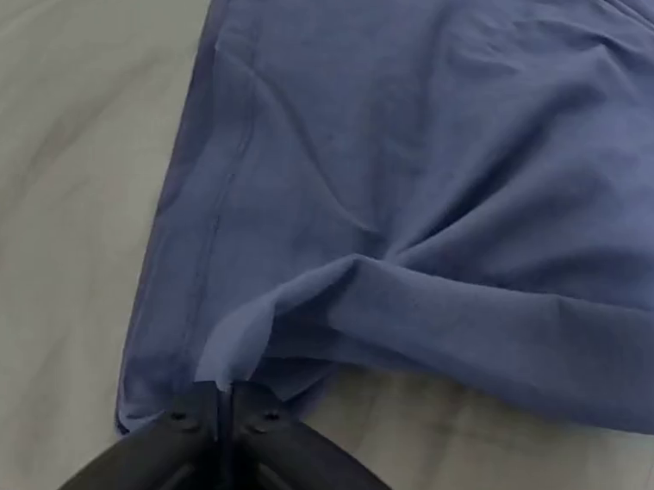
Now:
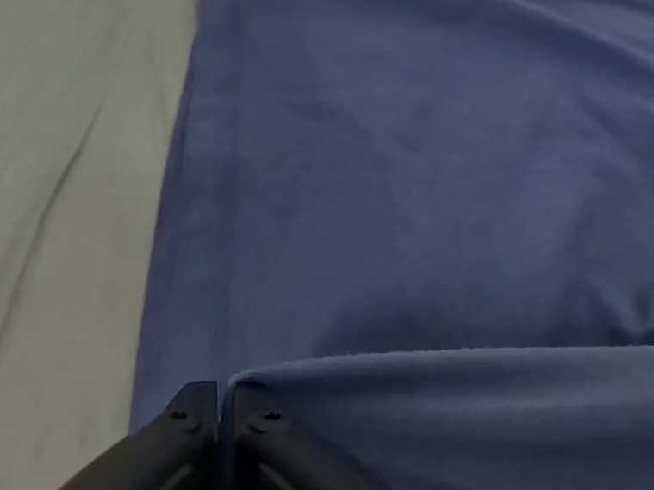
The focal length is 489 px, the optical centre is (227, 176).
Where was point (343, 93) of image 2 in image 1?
out of view
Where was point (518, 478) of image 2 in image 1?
[428, 39]
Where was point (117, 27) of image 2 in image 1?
out of view
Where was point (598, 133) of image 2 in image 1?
out of view
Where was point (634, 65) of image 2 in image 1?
out of view
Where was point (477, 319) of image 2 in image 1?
out of view
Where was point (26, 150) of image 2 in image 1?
out of view
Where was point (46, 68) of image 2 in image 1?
out of view
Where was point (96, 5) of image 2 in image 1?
out of view
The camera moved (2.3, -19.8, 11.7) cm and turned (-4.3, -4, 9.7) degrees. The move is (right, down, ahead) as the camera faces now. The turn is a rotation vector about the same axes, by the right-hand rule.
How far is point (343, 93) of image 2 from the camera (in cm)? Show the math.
In image 1: out of view, so can't triangulate
Depth ≈ 19.8 cm
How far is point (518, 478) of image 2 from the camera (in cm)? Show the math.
In image 1: (428, 39)
Lens distortion: too large to triangulate
Depth ≈ 11.0 cm
